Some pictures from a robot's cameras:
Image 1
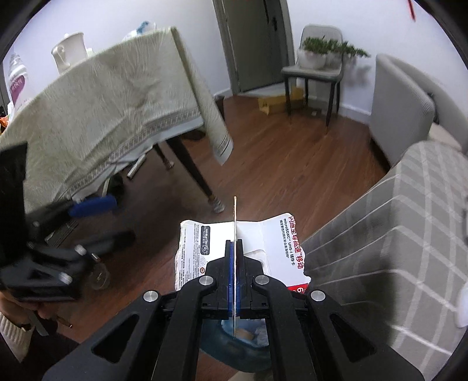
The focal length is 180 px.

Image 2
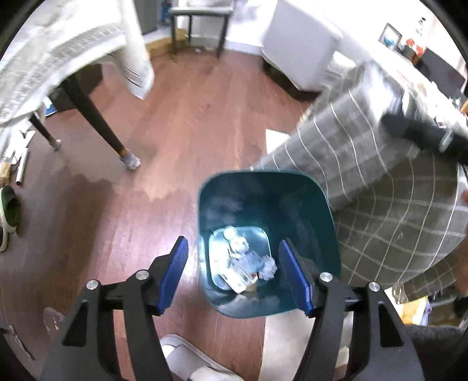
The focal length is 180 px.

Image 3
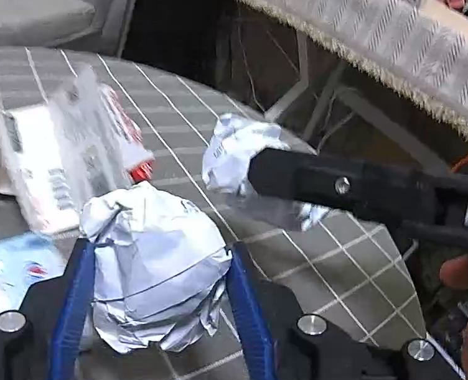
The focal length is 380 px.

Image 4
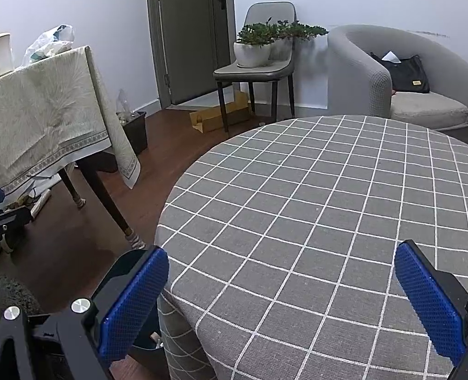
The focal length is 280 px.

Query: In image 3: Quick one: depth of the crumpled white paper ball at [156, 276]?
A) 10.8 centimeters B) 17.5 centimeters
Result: A
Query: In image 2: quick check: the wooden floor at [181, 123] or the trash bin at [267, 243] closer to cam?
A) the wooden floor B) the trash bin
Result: B
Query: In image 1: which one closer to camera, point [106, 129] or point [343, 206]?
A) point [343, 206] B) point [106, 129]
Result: B
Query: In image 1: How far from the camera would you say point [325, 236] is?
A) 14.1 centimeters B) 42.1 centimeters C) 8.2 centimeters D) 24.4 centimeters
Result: D
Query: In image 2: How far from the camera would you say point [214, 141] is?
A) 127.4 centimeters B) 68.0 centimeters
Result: B
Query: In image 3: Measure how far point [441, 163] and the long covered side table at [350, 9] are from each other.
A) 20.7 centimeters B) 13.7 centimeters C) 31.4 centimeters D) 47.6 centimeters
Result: D
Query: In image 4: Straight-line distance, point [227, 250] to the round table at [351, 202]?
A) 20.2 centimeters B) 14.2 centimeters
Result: B
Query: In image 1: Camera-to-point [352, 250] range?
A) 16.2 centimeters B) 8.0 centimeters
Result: A
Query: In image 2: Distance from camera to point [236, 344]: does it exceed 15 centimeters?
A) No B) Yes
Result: B
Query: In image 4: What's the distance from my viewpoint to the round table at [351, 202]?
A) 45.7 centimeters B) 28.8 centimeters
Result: B
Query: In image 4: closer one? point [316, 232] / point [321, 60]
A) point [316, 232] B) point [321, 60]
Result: A
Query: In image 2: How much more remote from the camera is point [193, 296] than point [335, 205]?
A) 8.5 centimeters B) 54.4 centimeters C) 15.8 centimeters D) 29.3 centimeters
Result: C
